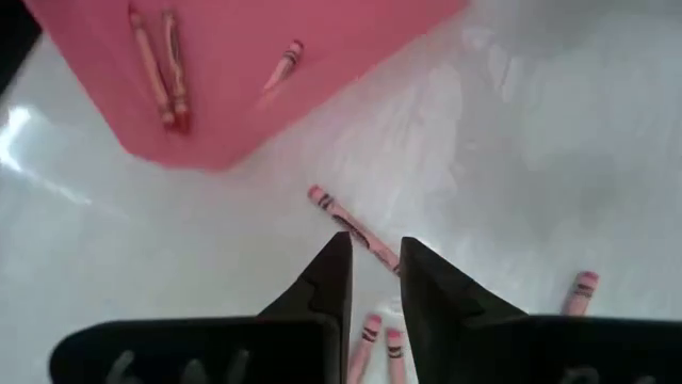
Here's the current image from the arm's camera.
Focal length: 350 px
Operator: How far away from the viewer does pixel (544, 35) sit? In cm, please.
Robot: 26.1 cm
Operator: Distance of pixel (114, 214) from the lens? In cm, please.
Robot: 22.2 cm
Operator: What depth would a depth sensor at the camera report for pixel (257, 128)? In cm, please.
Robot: 23.1 cm
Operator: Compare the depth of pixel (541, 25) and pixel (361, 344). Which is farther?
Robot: pixel (541, 25)
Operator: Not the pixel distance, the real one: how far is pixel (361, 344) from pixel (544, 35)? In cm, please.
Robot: 26.0 cm
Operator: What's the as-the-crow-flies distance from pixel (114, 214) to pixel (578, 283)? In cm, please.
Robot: 31.3 cm
